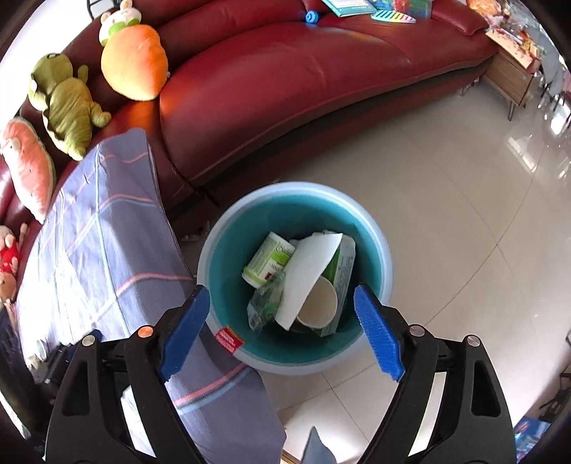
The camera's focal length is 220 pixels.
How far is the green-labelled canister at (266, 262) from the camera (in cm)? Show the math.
Actual size ≈ 8.9 cm
Edge pixels: (250, 285), (284, 239)
Size in the image = √((284 − 250)² + (285 − 239)²) = 57 px
Distance = focal length × actual size / size in the image = 220 × 8.9 / 57 = 34.4 cm
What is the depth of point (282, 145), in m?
0.532
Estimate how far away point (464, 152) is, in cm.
69.1
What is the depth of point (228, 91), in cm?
41.9
